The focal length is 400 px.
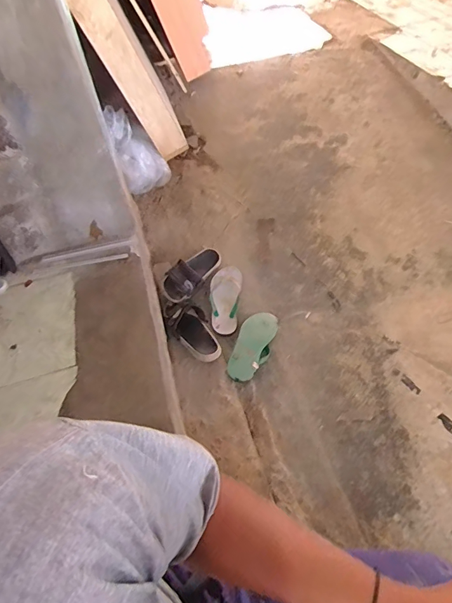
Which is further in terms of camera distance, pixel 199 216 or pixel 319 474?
pixel 199 216

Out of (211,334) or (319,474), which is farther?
(211,334)

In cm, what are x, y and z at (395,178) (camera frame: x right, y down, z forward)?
(66.1, -47.8, 156.1)

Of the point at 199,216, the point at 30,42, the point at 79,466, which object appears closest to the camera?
the point at 79,466

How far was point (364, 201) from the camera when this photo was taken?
4.983 ft

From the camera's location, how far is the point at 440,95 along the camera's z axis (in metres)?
1.692

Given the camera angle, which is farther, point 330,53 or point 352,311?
point 330,53

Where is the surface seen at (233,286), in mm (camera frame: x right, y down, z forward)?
(26, -48, 1300)

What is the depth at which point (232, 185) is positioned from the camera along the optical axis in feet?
5.151

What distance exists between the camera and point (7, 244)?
3.407ft

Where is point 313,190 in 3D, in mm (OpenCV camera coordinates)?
(337, -431, 1550)

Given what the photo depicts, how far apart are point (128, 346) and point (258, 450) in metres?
0.450

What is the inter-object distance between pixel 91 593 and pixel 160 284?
1.110 meters

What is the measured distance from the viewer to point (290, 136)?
173.3 centimetres

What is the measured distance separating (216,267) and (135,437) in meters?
1.078

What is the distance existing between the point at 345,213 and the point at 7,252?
1.118 meters

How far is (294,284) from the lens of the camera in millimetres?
1332

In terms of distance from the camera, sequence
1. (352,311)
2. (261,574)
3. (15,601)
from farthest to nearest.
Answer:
(352,311) → (261,574) → (15,601)

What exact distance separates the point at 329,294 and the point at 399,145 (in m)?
0.807

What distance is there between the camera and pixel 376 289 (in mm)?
1308

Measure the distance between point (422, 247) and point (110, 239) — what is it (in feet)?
3.403

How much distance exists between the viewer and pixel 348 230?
1.433 m

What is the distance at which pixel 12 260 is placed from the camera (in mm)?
1080
